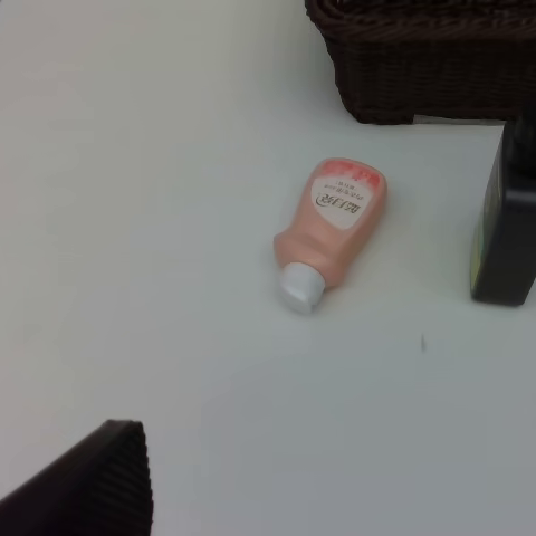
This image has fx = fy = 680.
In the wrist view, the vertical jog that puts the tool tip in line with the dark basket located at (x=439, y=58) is 28 mm up.
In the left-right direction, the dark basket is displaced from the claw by 61 mm to the right.
